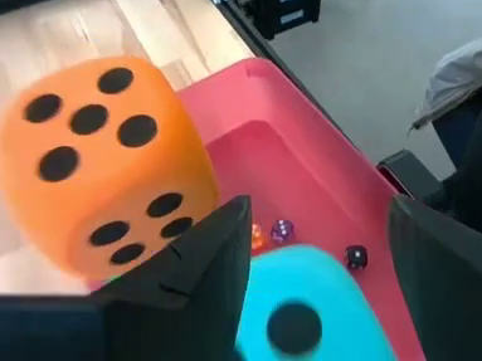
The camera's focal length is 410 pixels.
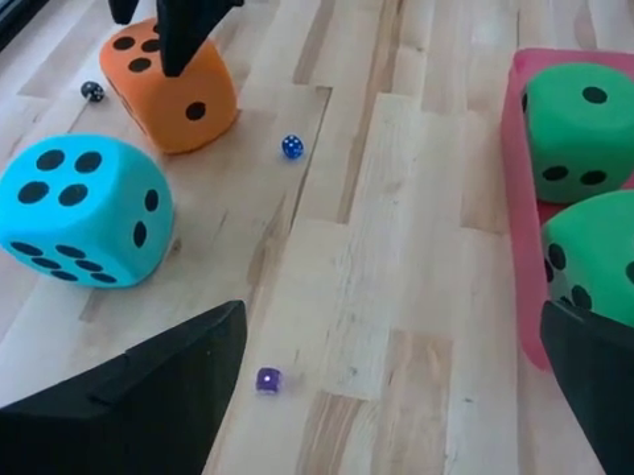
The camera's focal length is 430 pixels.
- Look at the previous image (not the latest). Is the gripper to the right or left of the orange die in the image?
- right
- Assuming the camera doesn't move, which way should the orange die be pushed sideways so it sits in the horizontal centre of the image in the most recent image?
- right
